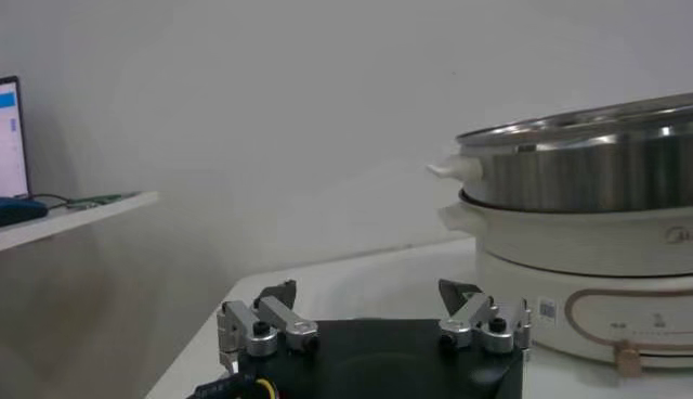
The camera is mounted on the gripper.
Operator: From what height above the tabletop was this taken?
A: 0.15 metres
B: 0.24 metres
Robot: B
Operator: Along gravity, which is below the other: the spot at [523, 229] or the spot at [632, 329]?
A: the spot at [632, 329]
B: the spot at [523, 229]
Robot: A
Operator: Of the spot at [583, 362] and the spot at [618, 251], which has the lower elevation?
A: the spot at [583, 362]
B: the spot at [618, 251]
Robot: A
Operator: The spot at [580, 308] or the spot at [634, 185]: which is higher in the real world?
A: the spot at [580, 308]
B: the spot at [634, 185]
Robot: B
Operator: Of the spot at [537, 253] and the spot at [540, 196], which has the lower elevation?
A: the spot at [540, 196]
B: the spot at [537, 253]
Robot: B
